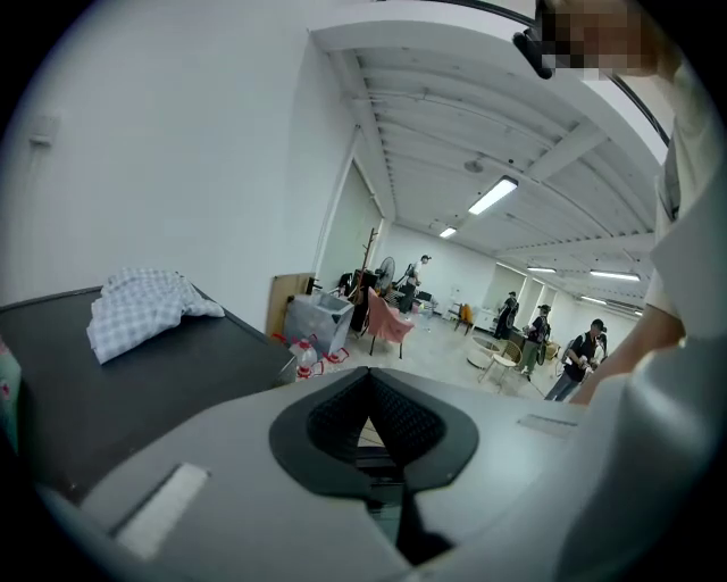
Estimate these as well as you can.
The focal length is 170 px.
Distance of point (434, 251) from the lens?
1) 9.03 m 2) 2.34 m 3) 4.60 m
3
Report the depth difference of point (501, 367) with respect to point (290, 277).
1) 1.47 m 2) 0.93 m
1
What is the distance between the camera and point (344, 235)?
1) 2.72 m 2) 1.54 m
1
